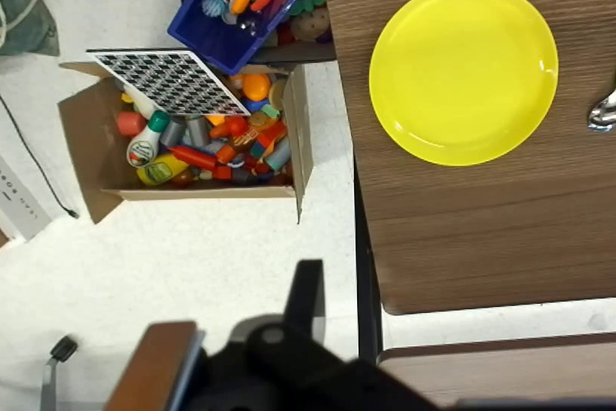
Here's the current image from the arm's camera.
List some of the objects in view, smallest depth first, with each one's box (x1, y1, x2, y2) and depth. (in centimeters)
cardboard box: [59, 63, 313, 223], 119.4 cm
white bottle: [126, 110, 170, 168], 128.8 cm
yellow mustard bottle: [137, 153, 189, 186], 132.9 cm

